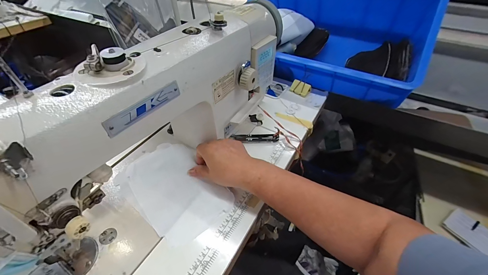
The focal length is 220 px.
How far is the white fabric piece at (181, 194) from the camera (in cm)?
40.1
